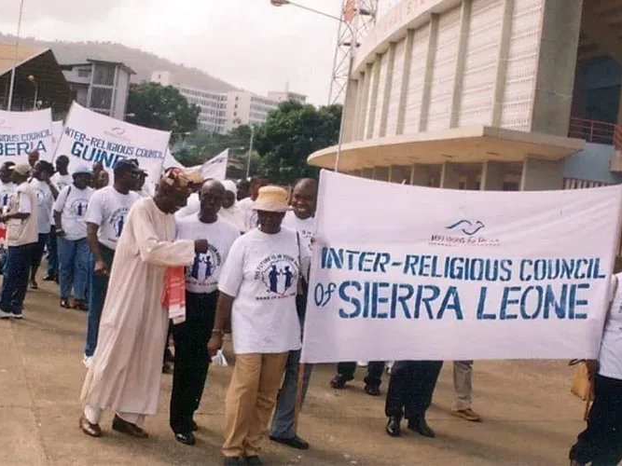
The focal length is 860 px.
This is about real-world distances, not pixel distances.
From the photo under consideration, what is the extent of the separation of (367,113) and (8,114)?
90.3 ft

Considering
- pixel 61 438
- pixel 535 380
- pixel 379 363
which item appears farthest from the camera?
pixel 535 380

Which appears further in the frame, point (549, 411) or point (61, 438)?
point (549, 411)

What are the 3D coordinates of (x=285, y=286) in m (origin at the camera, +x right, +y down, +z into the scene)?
(-0.15, 0.32, 5.12)

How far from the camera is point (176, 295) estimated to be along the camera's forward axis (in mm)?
5228

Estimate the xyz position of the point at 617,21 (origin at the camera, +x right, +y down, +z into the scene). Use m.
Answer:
(9.16, -6.30, 25.47)

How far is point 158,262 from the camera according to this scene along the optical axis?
16.7 ft

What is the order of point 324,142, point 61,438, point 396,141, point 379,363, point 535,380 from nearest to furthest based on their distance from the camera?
point 61,438
point 379,363
point 535,380
point 396,141
point 324,142

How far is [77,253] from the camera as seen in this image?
9.57 m

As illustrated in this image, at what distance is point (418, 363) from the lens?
613 cm

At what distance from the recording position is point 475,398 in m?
7.59

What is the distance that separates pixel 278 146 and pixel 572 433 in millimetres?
46336

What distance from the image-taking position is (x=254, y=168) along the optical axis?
7834cm

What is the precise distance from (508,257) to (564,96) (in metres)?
17.2

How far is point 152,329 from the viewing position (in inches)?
210

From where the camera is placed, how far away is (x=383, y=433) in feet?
20.1

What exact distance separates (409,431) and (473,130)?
16.0 meters

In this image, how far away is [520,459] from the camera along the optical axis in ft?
19.3

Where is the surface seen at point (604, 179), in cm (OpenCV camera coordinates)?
(834, -152, 2423)

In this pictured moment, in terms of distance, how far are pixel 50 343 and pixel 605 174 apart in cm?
1979

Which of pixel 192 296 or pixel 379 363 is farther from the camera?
pixel 379 363

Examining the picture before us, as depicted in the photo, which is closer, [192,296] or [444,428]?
[192,296]

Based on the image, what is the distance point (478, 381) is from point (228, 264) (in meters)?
4.09
